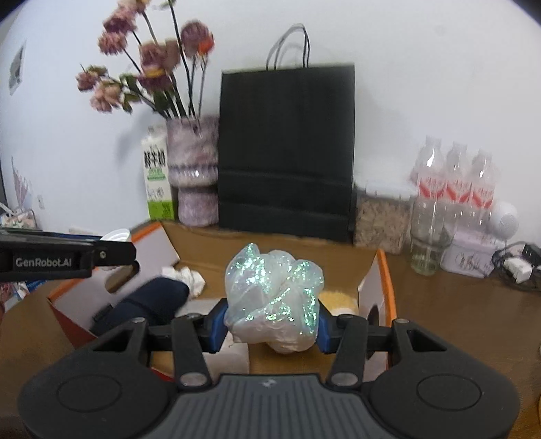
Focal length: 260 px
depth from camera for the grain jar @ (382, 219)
0.418 metres.

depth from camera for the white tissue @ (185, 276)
0.318 metres.

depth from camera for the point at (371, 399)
0.043 metres.

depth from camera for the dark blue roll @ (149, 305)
0.252 metres.

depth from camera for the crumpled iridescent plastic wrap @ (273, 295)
0.115 metres.

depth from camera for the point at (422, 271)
0.371 metres.

